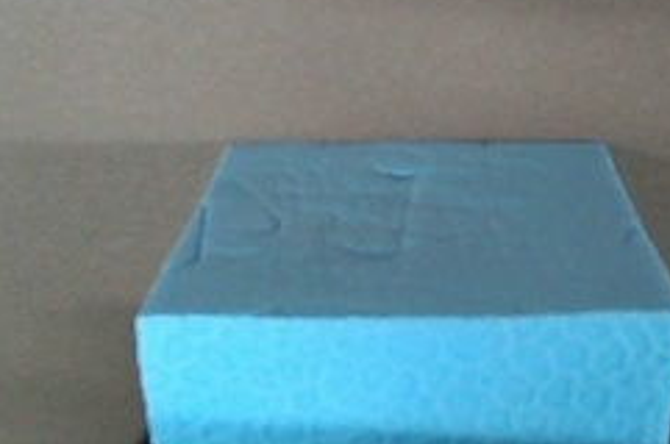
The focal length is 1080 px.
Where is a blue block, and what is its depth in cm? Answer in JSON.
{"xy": [410, 348], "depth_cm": 11.5}
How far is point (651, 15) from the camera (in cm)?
15.7
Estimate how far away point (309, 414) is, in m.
0.117
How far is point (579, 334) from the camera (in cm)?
11.7
